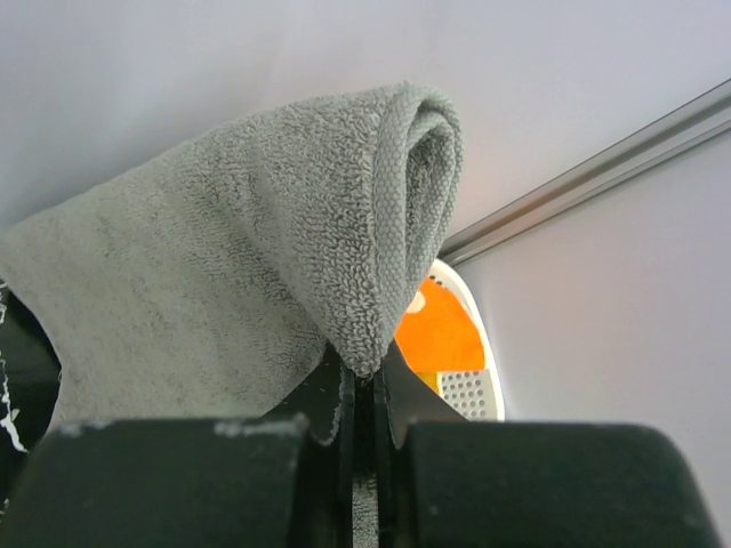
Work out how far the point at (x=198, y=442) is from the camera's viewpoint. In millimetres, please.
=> 33 mm
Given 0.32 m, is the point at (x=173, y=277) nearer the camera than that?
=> Yes
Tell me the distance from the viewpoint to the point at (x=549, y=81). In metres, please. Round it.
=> 0.28 m
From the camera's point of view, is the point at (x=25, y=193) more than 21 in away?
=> No
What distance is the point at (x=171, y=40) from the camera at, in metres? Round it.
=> 0.21 m
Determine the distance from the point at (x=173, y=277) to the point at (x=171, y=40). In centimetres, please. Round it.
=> 12 cm
